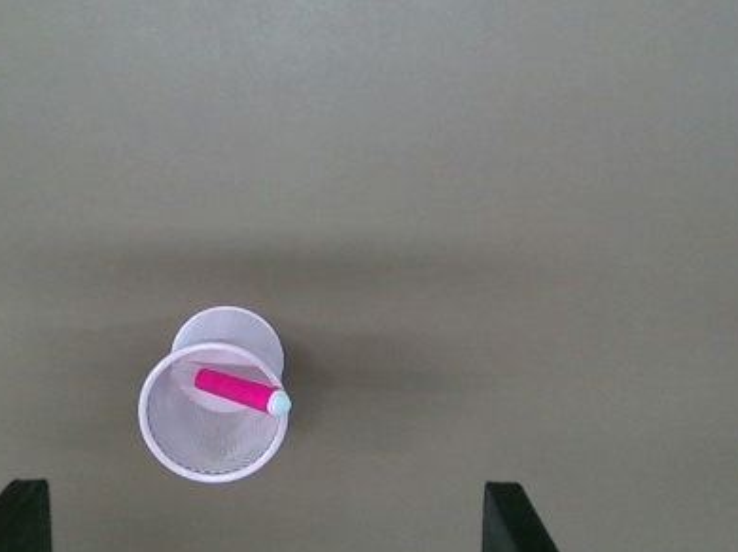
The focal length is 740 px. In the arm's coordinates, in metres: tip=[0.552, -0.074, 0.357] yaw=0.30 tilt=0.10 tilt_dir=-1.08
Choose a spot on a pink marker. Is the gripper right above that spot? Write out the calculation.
Pink marker: pixel (265, 397)
Spot straight below the gripper: (292, 211)
Gap right in the picture ≈ -0.016 m
Gap up in the picture ≈ -0.089 m
Picture right, in the arm's axes = (cos(yaw), sin(yaw)) = (cos(0.30), sin(0.30)) = (0.955, 0.296)
Picture up, in the arm's axes = (-sin(yaw), cos(yaw)) = (-0.296, 0.955)
Move = gap right * picture right + gap up * picture up = -0.016 * (0.955, 0.296) + (-0.089) * (-0.296, 0.955) = (0.011, -0.090) m
New position = tip + move = (0.552, -0.074) + (0.011, -0.090) = (0.563, -0.164) m
Distance to move = sqrt(0.011^2 + (-0.090)^2) = 0.091 m
Lined up (within 0.02 m)? 0.091 >= 0.02, so no
